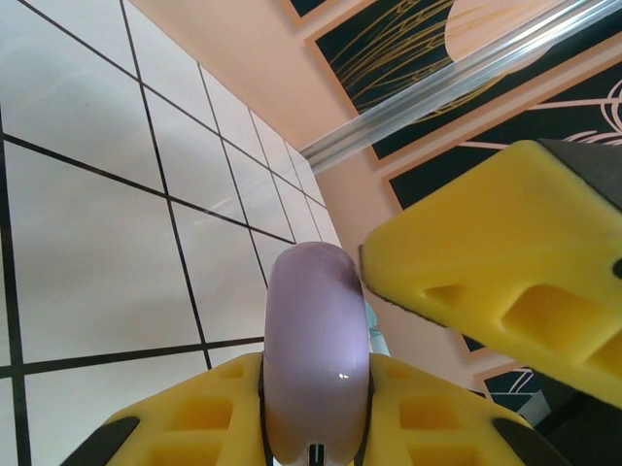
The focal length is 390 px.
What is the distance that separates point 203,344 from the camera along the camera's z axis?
0.22 m

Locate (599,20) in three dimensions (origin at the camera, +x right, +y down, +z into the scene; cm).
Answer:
(44.4, -32.9, 58.5)

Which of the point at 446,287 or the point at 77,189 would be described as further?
the point at 77,189

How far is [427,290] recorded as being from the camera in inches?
2.51

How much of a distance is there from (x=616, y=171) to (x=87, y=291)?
0.606ft

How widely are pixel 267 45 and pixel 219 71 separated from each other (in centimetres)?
6.8

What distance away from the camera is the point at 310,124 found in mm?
647

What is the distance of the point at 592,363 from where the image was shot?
0.06 meters

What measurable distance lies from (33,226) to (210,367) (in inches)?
4.50

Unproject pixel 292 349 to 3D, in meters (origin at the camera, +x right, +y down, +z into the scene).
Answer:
(-0.003, 0.020, 0.067)

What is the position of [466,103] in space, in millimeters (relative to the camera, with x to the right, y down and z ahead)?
(266, -222, 644)

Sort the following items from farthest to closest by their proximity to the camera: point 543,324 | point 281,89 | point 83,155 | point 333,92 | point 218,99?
point 333,92
point 281,89
point 218,99
point 83,155
point 543,324

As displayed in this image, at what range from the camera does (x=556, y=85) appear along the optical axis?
1.946ft

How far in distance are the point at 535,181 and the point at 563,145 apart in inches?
0.61

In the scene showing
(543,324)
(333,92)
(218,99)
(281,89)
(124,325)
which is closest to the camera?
(543,324)

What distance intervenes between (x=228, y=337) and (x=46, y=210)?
12.6cm

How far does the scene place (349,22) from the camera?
48.0cm

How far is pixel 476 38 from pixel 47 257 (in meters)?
0.65

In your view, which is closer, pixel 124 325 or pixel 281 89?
pixel 124 325

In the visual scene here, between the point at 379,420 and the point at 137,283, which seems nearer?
the point at 379,420

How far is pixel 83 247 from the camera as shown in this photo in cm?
17.5

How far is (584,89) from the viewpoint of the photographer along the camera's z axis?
0.58 meters

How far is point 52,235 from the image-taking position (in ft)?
0.54
